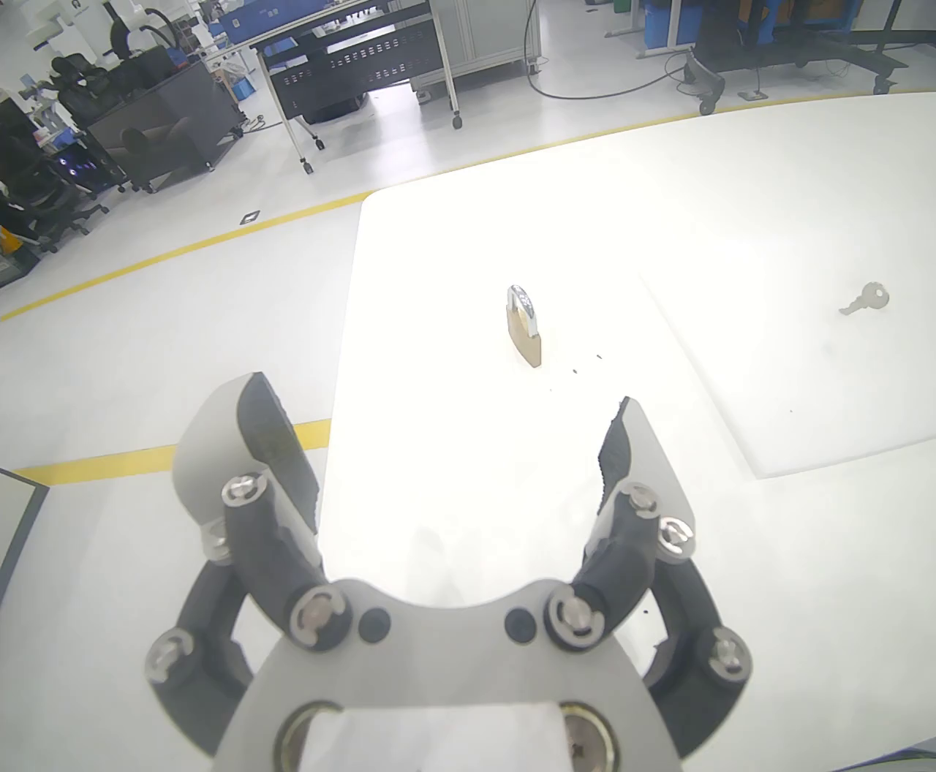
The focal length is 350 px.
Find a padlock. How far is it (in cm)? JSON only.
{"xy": [525, 324], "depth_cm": 25.9}
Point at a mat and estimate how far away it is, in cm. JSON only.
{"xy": [804, 380], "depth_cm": 22.7}
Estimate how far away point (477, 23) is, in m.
2.20
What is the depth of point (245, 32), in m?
1.77
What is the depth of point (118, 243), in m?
2.55
